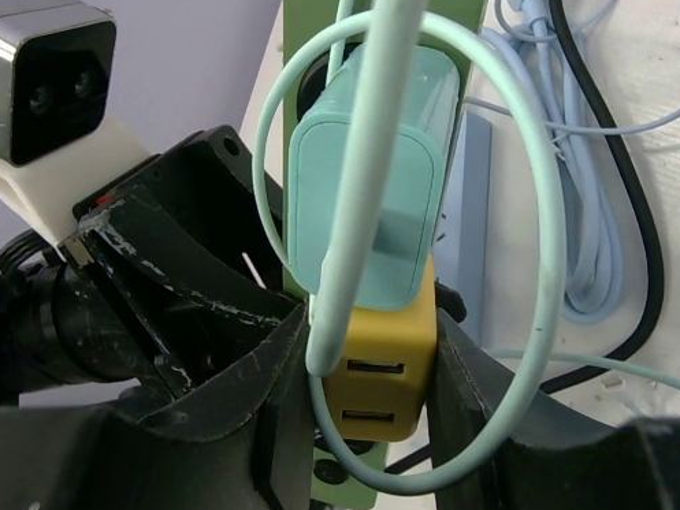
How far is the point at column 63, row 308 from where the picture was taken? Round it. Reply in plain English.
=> It's 20 centimetres away.
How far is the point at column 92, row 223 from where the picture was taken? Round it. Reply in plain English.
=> It's 16 centimetres away.
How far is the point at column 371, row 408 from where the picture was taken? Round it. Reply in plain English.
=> It's 12 centimetres away.
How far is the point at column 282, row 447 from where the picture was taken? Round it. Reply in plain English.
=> It's 9 centimetres away.
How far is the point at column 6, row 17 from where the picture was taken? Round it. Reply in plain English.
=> It's 14 centimetres away.
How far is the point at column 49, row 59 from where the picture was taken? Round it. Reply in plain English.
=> It's 15 centimetres away.
